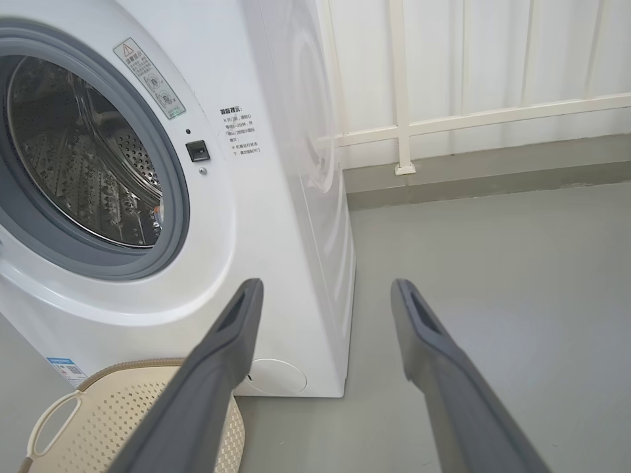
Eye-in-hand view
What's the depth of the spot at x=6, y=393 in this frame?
736 millimeters

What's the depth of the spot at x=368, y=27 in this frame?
909 millimeters

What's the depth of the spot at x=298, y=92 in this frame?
405 millimeters

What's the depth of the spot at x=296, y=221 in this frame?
363 millimeters

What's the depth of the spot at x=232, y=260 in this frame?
403 millimeters

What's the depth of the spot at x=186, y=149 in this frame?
353 millimeters

